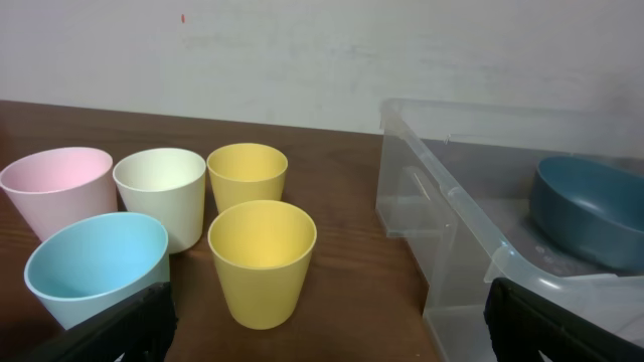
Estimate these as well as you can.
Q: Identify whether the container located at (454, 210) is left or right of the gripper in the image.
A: Right.
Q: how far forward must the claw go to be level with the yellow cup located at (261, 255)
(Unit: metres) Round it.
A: Approx. 0.15 metres.
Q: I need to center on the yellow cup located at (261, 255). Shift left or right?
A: Left.
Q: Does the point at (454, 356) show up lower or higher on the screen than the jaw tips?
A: Lower.
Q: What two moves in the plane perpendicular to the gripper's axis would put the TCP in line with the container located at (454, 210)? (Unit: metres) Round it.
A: Right by 0.09 metres and down by 0.05 metres.
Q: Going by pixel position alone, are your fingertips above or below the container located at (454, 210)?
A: Below.
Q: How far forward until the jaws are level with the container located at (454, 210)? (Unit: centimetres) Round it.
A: Approx. 12 centimetres.
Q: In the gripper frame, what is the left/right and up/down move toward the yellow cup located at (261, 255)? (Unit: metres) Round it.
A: Left by 0.05 metres and down by 0.11 metres.
